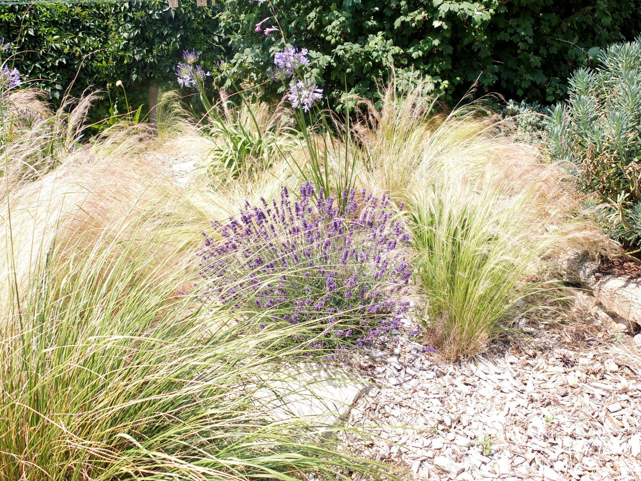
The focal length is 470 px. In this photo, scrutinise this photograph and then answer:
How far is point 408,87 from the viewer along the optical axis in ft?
15.8

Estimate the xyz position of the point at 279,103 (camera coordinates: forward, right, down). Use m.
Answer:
(5.59, -0.49, -1.63)

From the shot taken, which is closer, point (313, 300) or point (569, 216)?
point (313, 300)

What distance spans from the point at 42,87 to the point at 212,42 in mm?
2591

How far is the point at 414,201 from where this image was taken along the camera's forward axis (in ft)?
9.80

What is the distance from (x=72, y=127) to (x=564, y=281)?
444 cm

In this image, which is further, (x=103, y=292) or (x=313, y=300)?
(x=313, y=300)

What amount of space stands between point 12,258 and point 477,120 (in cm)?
449

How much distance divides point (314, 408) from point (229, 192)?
2.05 metres

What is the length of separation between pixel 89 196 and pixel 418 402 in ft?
6.50

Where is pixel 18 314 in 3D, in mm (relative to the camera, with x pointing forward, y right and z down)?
(1457, -936, 228)

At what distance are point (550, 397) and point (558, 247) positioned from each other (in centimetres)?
92

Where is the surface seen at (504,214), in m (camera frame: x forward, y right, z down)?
(2.66, 1.04, -0.15)

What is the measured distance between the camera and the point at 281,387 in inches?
66.0

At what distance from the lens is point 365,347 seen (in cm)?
245

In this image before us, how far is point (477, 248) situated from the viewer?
2303 mm

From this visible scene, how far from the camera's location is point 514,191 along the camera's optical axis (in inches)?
119

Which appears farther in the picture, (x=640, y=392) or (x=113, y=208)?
(x=113, y=208)

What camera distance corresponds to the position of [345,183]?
3.27 meters

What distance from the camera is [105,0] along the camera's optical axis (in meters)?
7.01

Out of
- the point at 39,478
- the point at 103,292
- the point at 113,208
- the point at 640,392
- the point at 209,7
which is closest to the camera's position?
the point at 39,478

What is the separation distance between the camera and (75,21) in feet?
22.8

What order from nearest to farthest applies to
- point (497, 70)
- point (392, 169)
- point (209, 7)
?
point (392, 169)
point (497, 70)
point (209, 7)
